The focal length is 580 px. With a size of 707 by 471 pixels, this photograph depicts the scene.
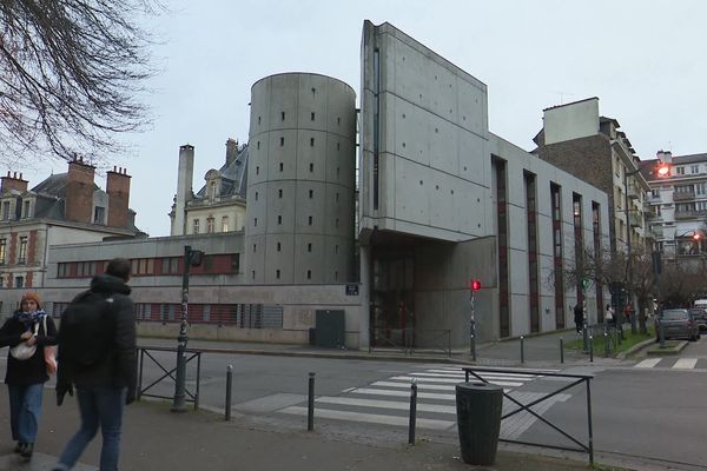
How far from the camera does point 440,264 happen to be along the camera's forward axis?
28.1 meters

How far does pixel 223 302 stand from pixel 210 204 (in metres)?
32.2

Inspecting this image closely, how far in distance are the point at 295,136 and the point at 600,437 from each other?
26290 millimetres

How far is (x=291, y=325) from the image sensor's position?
27.5 m

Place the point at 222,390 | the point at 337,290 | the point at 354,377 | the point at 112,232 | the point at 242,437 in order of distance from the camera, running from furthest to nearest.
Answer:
the point at 112,232 → the point at 337,290 → the point at 354,377 → the point at 222,390 → the point at 242,437

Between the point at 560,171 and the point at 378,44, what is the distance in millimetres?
20334

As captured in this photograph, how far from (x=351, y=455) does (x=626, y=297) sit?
29.7 metres

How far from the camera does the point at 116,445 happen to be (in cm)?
455

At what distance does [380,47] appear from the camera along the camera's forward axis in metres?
25.2

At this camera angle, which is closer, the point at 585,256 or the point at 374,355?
the point at 374,355

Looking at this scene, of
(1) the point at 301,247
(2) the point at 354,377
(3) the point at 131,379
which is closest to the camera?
(3) the point at 131,379

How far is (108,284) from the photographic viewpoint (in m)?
4.66

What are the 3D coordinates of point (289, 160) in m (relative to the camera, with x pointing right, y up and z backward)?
(-3.53, 4.12, -31.92)

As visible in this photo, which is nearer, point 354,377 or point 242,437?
point 242,437

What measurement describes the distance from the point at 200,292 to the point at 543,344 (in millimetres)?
17598

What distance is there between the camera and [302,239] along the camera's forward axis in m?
31.5

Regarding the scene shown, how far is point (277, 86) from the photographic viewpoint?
32.6m

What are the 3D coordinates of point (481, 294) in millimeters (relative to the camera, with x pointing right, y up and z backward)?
(5974, -2780, -27109)

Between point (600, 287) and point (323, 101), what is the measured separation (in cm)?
2523

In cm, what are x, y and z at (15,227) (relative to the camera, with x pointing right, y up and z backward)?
(-3075, 70, -5284)

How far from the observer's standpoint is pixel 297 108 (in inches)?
1270

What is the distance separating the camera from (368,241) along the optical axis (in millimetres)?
25812

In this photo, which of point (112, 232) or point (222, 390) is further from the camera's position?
point (112, 232)
